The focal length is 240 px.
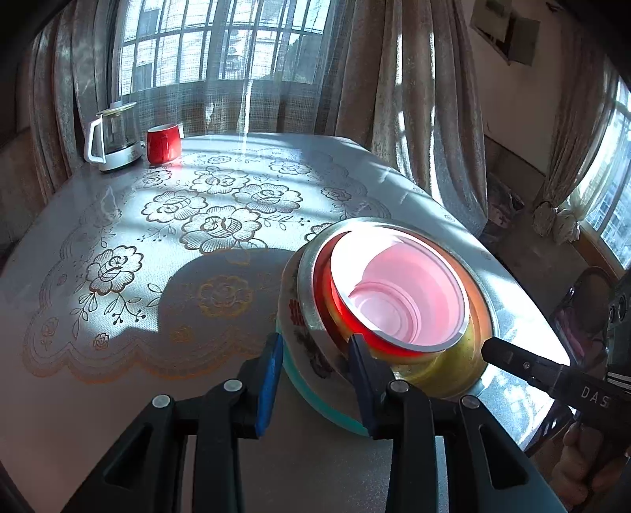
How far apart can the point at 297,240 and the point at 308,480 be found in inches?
10.48

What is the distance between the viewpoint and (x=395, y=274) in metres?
0.214

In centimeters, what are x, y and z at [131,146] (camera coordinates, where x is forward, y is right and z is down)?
(40.9, -45.4, -32.2)

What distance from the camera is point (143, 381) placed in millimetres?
151

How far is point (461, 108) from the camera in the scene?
81.7 centimetres

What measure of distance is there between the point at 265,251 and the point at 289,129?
3.040 ft

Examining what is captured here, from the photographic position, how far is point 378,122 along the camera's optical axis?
0.844m

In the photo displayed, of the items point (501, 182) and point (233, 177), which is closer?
point (233, 177)

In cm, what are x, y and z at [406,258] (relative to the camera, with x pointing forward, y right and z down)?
(20.8, 8.4, -1.6)

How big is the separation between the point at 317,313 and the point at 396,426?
0.090 meters

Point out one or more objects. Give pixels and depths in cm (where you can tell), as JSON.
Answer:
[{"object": "glass kettle", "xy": [114, 146]}, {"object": "steel bowl", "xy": [305, 284], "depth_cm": 15.7}, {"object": "lace-covered table", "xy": [118, 394]}, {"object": "red bowl", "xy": [398, 300], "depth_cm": 21.2}, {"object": "white enamel bowl", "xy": [292, 316], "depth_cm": 15.4}, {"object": "red mug", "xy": [162, 143], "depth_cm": 41.0}]

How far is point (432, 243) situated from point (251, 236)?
0.706 feet

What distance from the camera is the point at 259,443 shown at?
14.3cm

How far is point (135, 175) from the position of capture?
39.7 centimetres

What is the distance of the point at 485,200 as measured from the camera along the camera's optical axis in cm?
115.0

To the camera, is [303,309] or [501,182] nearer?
[303,309]

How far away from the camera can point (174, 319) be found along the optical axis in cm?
20.0

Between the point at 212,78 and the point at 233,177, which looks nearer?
the point at 233,177
